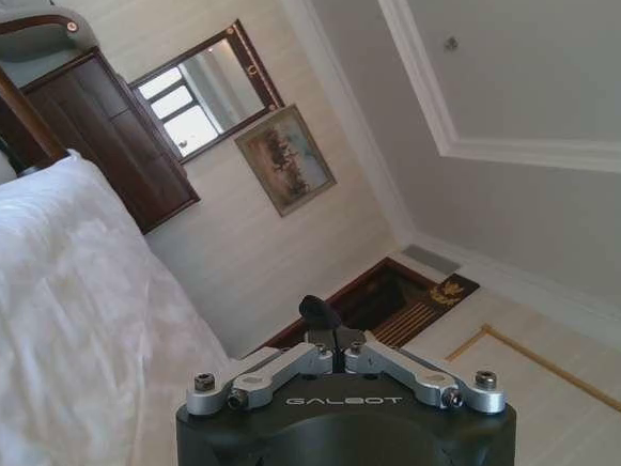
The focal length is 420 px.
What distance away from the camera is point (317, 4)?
3317 mm

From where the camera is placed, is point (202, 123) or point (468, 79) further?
point (202, 123)

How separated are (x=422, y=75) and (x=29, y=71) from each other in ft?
8.73

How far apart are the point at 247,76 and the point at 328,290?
6.810 feet

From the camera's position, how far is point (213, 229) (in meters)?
3.61

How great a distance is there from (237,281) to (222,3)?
226.5cm

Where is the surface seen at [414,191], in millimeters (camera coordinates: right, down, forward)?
(935, -368, 3812)

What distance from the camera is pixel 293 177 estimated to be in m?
3.75

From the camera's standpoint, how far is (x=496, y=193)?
9.234 ft

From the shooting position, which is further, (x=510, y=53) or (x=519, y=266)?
(x=519, y=266)

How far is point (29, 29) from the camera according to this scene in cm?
228.3

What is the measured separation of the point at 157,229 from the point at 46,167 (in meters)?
2.13

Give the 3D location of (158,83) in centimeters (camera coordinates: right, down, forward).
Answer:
(-113.8, -111.9, 317.0)

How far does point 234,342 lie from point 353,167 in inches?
77.44

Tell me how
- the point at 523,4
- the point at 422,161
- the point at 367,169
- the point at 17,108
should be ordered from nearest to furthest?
the point at 17,108 → the point at 523,4 → the point at 422,161 → the point at 367,169

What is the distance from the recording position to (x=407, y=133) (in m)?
3.33

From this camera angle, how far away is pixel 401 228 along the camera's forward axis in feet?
13.95

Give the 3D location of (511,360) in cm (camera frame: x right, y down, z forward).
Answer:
(122.2, 77.8, 253.9)

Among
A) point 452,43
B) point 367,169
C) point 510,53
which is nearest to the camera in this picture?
point 510,53

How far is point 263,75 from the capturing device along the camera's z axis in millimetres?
3388

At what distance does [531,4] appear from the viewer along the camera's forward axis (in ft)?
6.45

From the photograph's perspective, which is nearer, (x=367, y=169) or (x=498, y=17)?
(x=498, y=17)

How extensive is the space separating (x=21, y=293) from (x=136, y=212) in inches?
101.50
